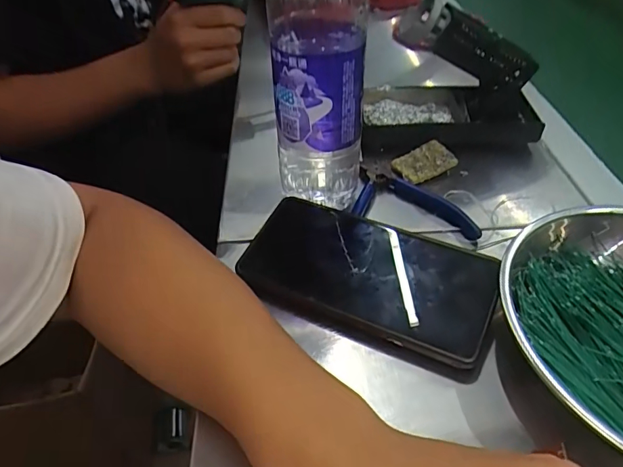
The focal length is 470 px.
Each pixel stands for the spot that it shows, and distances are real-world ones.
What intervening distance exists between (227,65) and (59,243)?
372 mm

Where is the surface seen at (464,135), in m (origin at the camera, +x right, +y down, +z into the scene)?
(0.143, -0.092, 0.434)

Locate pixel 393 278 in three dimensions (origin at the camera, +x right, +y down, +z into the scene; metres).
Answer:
(0.052, 0.029, 0.298)

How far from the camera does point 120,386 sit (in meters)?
0.847

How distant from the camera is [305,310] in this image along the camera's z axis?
0.984 ft

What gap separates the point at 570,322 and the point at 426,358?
0.085m

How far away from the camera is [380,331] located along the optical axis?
0.275 meters

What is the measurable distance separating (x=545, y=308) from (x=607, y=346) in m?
0.037

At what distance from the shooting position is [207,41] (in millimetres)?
529

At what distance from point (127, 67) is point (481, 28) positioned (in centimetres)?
45.8

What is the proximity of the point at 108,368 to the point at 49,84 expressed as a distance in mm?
483

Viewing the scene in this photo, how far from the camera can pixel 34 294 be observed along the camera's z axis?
0.258 meters

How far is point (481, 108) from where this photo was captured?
434 millimetres

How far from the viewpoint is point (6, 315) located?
0.815 ft

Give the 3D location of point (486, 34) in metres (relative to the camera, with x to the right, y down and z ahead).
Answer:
(0.152, -0.172, 0.404)

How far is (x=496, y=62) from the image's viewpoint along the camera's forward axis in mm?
415

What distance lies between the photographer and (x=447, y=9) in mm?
383

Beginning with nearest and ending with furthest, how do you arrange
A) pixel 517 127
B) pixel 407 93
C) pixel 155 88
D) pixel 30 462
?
pixel 517 127
pixel 407 93
pixel 155 88
pixel 30 462

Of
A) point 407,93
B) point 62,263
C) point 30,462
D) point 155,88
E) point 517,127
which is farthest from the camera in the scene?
point 30,462

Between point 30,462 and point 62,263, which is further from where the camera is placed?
point 30,462

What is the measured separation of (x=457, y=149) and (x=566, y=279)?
18.2 cm

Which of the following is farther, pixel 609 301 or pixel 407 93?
pixel 407 93
